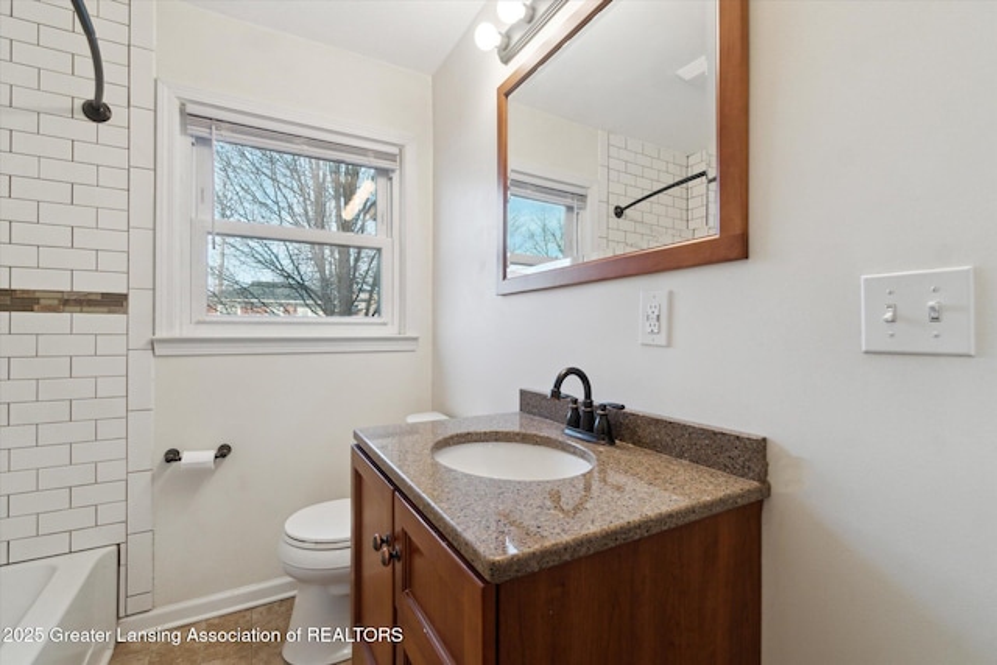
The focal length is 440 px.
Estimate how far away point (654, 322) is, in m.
0.991
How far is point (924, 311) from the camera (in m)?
0.594
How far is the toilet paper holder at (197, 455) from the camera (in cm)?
167.1
